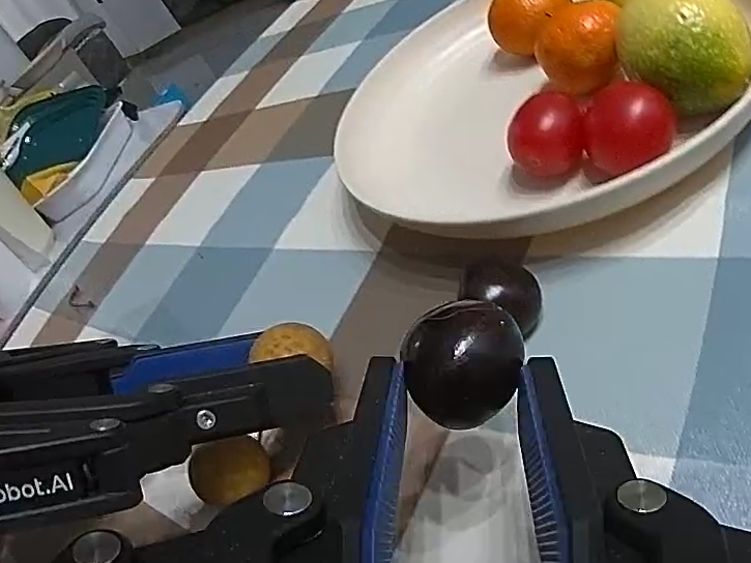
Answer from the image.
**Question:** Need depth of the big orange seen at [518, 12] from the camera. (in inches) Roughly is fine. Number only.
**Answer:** 11

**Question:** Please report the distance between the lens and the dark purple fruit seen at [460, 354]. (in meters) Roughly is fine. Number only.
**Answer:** 0.12

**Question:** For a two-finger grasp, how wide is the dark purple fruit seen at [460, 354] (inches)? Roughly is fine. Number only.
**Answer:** 1

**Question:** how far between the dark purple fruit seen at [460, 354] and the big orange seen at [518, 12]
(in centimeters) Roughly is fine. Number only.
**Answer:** 20

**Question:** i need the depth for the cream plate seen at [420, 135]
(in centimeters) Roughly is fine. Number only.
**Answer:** 30

